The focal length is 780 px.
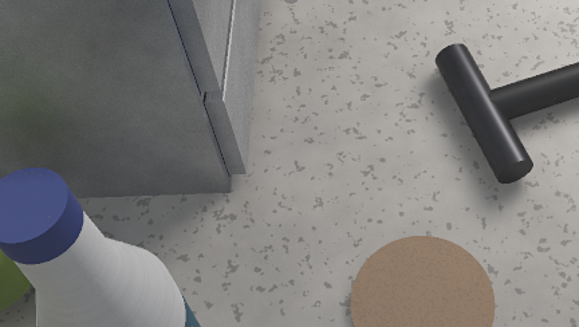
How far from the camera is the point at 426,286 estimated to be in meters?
0.493

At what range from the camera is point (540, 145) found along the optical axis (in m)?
0.541

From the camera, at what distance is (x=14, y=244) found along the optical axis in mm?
282

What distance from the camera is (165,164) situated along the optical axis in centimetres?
52.3

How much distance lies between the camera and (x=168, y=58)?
43.0 centimetres

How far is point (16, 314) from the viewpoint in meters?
0.525

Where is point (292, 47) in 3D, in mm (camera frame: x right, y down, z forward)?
(3, -91, 616)

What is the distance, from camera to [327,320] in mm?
494

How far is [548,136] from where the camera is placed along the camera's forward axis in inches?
21.42

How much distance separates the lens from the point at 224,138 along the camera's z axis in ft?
1.681
